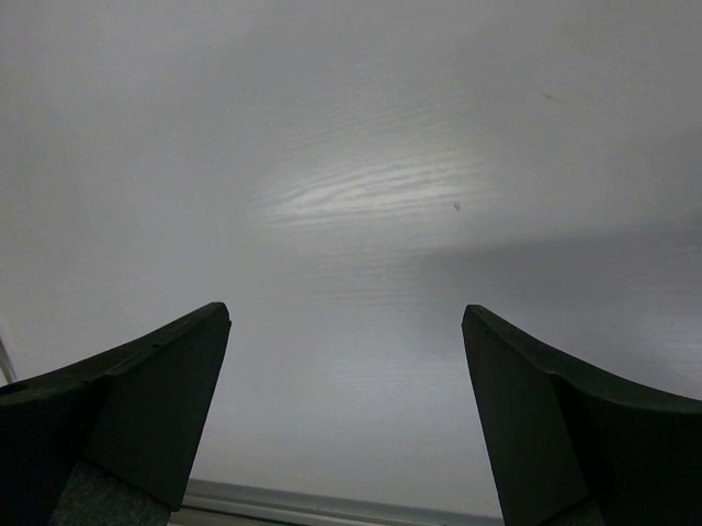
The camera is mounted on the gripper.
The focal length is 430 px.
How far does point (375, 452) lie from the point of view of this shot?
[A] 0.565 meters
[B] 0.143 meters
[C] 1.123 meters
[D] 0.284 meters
[D] 0.284 meters
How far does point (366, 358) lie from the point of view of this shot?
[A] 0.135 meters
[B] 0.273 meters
[B] 0.273 meters
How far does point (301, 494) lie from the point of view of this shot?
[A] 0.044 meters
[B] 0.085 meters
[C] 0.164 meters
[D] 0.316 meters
[D] 0.316 meters
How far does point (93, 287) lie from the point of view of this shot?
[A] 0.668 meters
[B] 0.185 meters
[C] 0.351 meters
[C] 0.351 meters
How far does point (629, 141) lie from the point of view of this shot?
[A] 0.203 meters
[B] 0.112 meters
[A] 0.203 meters
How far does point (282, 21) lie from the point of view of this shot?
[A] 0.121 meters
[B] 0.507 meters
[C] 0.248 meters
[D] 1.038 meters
[C] 0.248 meters
